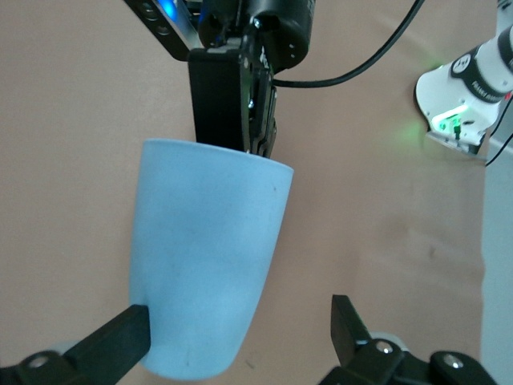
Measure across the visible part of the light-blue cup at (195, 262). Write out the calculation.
Actual span: about 6.4 cm
Edges: (131, 250), (266, 276)
Span in the image = sqrt((266 - 131)^2 + (276 - 250)^2) = 137 px
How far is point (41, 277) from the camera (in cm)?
42.4
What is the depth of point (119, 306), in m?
0.45
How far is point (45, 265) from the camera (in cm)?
42.8
